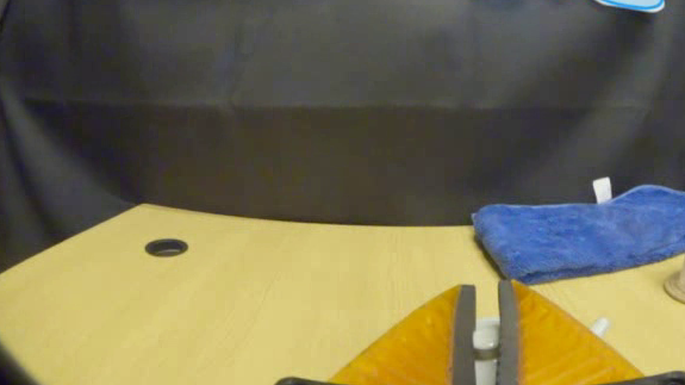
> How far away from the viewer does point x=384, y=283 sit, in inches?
around 15.8 inches
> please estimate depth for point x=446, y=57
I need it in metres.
around 0.481 metres
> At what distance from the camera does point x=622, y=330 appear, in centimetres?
around 24.3 centimetres
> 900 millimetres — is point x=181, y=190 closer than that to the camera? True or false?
true
